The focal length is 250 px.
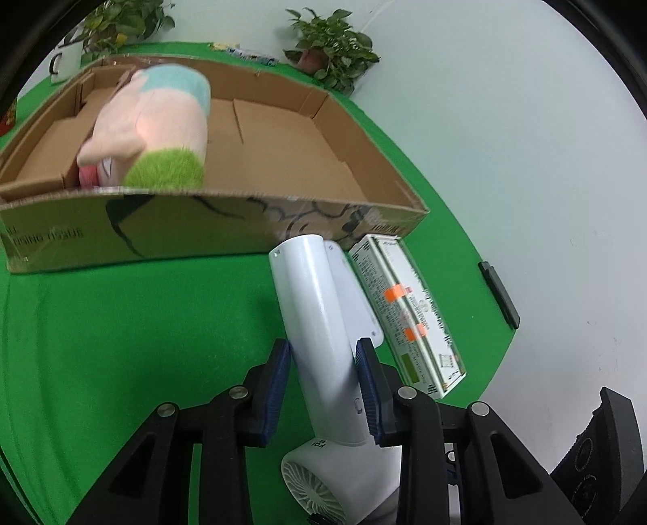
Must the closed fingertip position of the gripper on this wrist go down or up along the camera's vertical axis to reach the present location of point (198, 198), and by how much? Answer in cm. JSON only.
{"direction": "up", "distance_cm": 8.5}

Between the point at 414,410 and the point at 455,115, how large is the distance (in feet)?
2.862

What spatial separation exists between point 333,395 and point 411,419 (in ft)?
0.178

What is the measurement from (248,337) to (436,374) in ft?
0.603

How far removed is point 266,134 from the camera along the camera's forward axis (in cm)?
33.9

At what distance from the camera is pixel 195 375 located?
0.477 feet

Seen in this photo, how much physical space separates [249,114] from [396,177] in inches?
10.96

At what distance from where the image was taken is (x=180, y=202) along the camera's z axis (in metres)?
0.127

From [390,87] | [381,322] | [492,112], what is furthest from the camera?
[390,87]

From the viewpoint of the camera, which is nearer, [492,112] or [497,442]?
[497,442]

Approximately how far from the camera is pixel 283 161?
319mm

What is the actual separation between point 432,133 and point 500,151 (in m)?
0.249

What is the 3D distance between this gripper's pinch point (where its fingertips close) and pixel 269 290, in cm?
9.7

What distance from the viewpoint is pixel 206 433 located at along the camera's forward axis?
55 mm

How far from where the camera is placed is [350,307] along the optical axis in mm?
222

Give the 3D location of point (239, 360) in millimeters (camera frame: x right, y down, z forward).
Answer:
(-62, 58, 168)

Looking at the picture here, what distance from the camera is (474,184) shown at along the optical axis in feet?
1.955

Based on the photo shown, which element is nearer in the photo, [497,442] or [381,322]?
[497,442]

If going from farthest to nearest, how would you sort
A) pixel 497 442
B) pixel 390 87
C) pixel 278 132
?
pixel 390 87 > pixel 278 132 > pixel 497 442

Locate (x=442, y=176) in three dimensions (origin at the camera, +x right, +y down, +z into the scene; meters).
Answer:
(0.379, -0.333, 0.676)

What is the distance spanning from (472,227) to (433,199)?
5.78 inches

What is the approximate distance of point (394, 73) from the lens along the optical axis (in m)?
0.715

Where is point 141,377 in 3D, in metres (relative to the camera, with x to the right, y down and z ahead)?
(-0.122, 0.065, 0.123)

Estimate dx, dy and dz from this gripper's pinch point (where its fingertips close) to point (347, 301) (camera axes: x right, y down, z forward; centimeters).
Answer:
(2.1, -1.6, 9.3)

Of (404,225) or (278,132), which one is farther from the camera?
(278,132)

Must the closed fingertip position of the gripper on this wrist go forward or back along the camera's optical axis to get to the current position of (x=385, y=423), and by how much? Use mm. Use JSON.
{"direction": "back", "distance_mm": 64}

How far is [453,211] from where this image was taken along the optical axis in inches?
26.27
